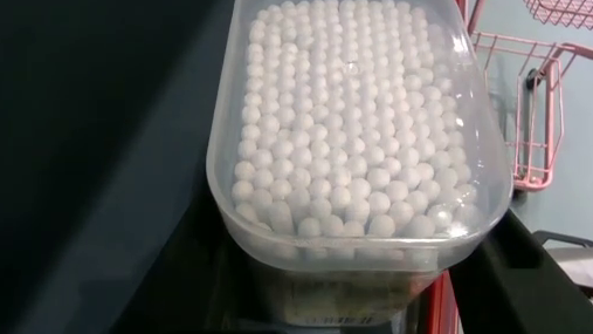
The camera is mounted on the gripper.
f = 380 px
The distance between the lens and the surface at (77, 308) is 15.0 cm.
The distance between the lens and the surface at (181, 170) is 18.3 cm.
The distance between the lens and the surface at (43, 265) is 15.8 cm.
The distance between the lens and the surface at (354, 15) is 11.2 cm.
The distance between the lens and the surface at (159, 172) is 18.2 cm.
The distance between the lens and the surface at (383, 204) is 8.3 cm.
